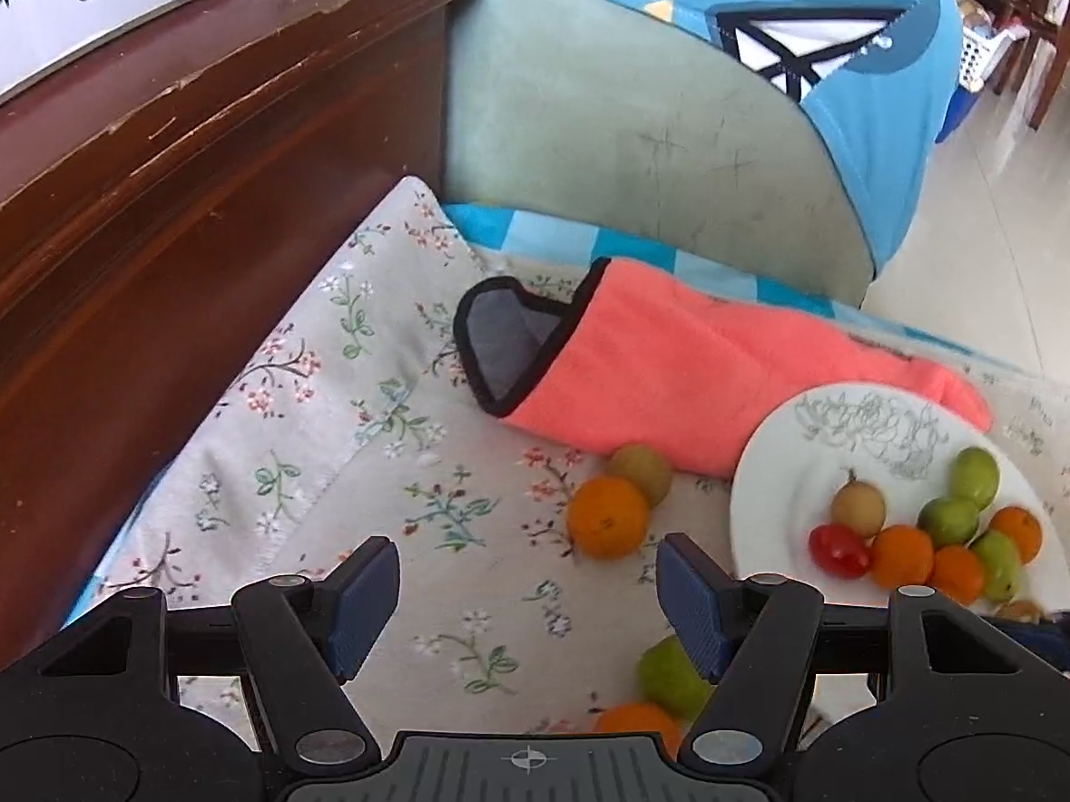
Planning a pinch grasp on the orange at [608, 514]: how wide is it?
3.4 centimeters
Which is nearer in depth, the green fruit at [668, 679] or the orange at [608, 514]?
the green fruit
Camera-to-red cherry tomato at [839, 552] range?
26.2 centimeters
